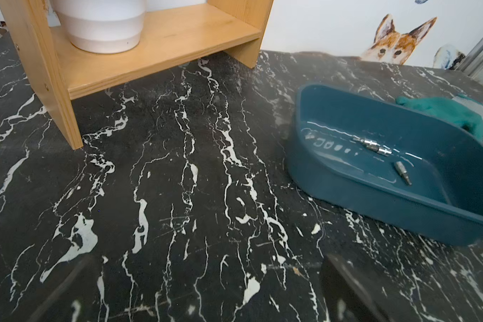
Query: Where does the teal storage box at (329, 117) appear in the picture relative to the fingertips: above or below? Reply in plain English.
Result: The teal storage box at (329, 117) appears above the fingertips in the picture.
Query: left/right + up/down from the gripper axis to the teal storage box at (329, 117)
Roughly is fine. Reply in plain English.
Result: To center the teal storage box at (329, 117) on the tool axis, the gripper moves 0.18 meters right and 0.06 meters down.
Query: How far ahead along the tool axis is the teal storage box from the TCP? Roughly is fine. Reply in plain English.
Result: To be level with the teal storage box, the gripper must still advance 0.28 meters.
